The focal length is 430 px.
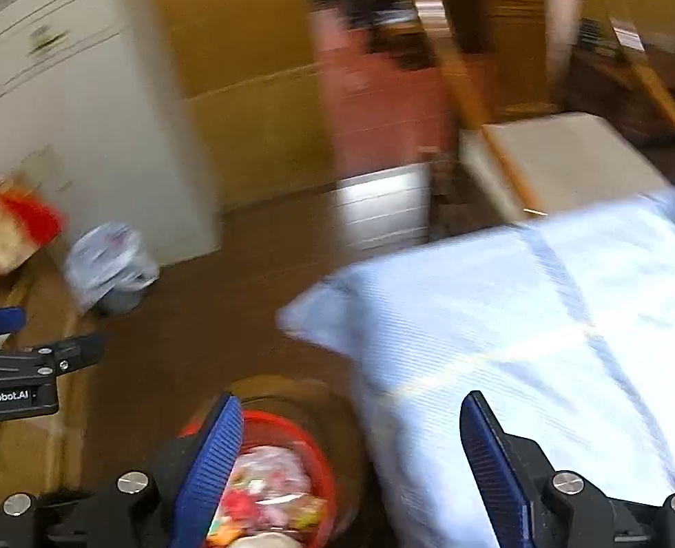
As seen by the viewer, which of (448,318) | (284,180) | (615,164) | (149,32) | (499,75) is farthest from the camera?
(284,180)

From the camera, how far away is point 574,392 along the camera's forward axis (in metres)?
0.238

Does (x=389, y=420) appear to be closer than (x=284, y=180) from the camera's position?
Yes

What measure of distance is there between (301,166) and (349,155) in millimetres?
432

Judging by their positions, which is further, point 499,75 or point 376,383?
point 499,75

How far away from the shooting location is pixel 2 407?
0.435 ft

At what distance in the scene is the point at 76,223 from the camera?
1255 millimetres

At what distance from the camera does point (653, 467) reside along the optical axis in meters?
0.193

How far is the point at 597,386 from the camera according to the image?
0.238 metres

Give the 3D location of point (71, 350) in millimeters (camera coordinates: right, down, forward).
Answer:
(-138, 38, 186)

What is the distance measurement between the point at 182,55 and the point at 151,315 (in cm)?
92.7

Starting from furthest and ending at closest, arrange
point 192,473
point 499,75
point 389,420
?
point 499,75
point 389,420
point 192,473

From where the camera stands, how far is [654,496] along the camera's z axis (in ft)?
0.593

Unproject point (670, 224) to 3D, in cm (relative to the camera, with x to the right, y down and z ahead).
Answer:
(31.9, -5.3, 31.4)

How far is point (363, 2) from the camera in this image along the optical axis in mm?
3148

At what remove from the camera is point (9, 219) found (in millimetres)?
852

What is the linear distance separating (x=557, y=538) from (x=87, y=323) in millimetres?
1505

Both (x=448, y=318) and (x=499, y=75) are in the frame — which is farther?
(x=499, y=75)

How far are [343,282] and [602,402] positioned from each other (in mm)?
218

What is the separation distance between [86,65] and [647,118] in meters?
1.460

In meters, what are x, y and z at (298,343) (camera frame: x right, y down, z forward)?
(-0.113, 0.201, 1.213)

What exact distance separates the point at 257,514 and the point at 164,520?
0.454m

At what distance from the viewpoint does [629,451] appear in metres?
0.204
